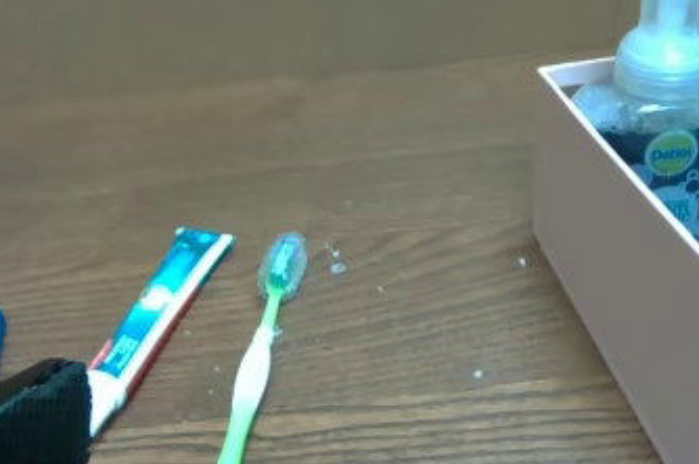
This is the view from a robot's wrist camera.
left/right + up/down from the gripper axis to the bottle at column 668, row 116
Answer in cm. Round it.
12cm right; 4cm down
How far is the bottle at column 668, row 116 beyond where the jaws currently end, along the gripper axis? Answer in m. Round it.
0.21m
